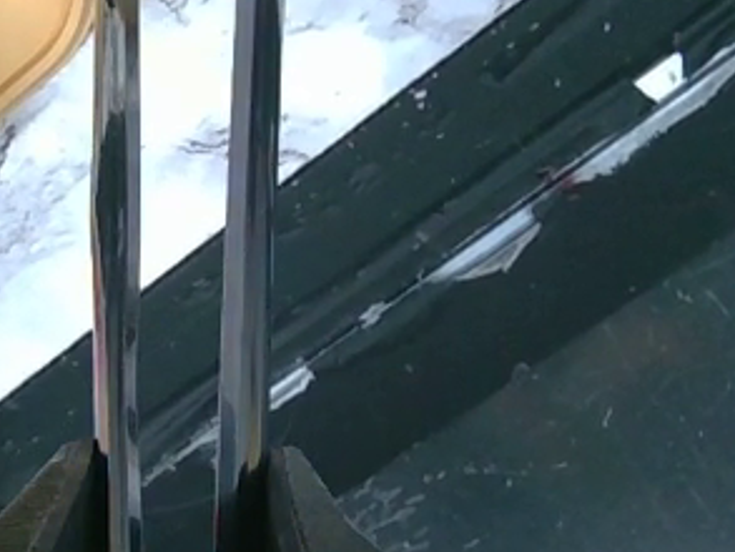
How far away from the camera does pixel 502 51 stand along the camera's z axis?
33.0 centimetres

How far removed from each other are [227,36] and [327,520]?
22.3 cm

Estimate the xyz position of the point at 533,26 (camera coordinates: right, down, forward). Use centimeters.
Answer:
(5.1, -7.9, 32.8)

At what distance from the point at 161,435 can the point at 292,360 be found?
0.058 m

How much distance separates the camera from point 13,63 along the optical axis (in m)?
0.284

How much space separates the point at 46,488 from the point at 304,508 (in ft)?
0.107

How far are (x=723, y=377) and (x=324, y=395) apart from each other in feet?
0.540

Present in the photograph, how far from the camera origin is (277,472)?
127 millimetres

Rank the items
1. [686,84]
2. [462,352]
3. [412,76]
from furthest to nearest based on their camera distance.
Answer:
[462,352] → [686,84] → [412,76]

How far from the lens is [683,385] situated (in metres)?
0.415

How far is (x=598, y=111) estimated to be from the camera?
347 mm

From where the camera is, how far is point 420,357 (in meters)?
0.377

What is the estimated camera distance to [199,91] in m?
0.310

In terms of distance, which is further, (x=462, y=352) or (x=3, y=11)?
(x=462, y=352)

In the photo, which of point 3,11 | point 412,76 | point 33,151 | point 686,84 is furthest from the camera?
point 686,84

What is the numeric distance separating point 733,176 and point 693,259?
3.3cm

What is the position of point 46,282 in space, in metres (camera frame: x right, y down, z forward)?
(-0.110, 0.002, 0.327)

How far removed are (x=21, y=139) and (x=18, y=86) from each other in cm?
2.1

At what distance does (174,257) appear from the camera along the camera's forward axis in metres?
0.334

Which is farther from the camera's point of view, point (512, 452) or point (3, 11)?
point (512, 452)

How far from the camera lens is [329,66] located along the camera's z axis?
31.6 centimetres

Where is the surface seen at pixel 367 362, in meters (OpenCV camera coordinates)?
(-0.001, 0.033, 0.373)

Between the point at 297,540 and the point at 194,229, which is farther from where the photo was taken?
the point at 194,229
